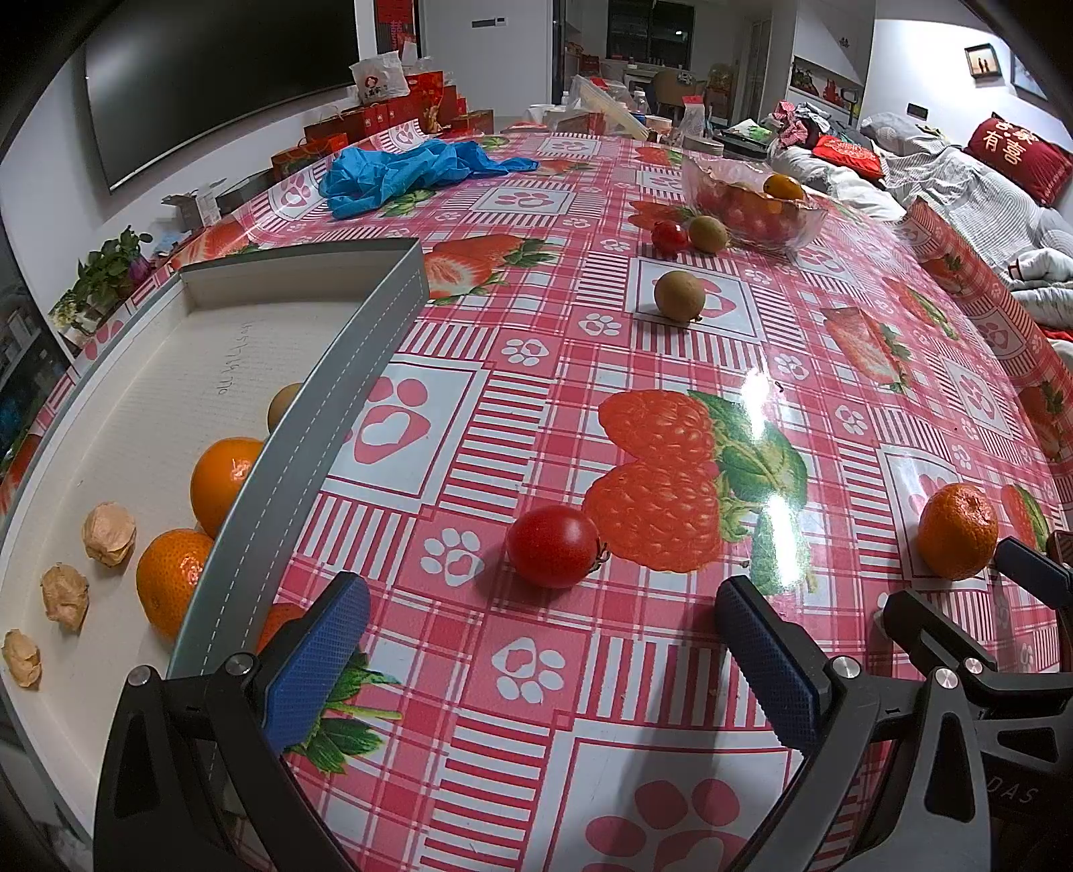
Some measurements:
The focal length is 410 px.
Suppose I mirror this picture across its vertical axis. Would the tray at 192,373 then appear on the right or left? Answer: right
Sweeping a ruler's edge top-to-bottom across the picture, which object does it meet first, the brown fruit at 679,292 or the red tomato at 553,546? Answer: the brown fruit
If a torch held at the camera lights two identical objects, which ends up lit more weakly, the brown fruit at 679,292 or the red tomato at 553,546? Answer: the brown fruit
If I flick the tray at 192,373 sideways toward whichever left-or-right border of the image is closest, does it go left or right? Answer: left
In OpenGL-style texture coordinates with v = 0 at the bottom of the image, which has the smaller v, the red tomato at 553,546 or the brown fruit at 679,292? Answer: the red tomato
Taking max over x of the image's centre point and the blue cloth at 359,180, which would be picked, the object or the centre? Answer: the centre
